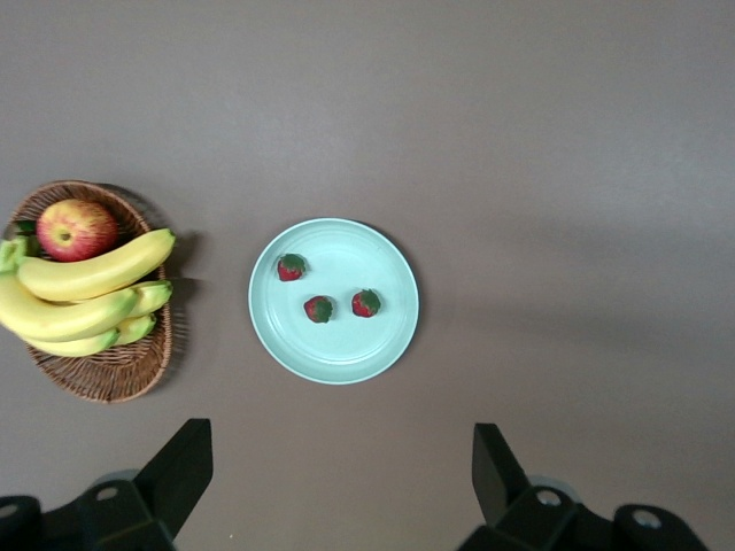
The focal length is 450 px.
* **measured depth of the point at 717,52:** 44 centimetres.
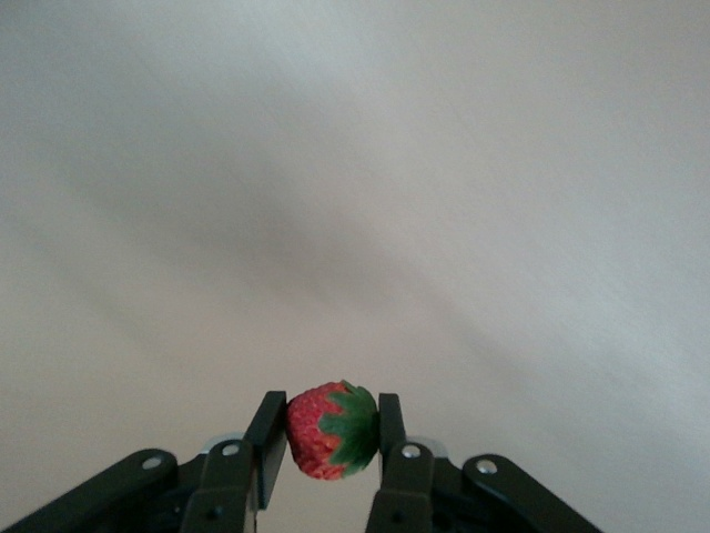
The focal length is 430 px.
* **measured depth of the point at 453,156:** 25 centimetres.
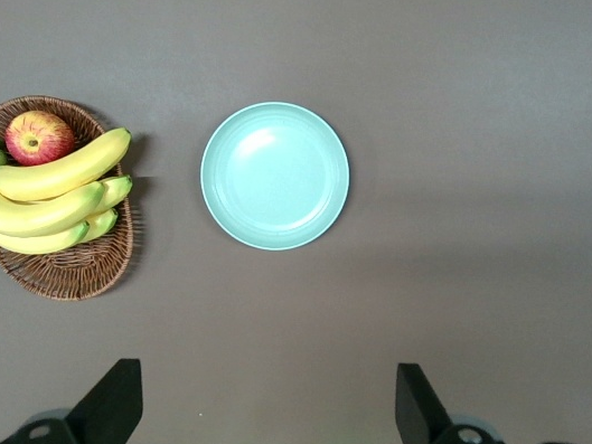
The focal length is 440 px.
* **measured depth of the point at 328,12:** 56 centimetres.
